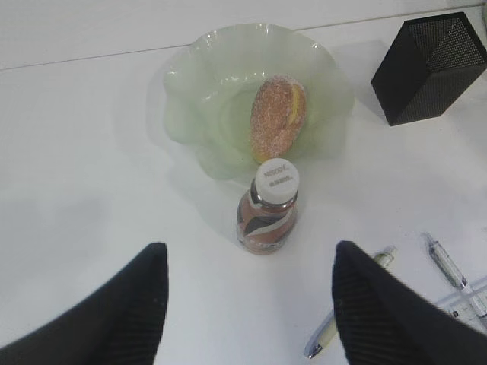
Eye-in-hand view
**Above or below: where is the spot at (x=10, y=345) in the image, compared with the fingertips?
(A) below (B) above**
A

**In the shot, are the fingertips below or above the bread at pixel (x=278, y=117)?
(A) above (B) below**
B

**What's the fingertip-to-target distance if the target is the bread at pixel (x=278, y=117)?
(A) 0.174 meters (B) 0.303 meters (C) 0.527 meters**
B

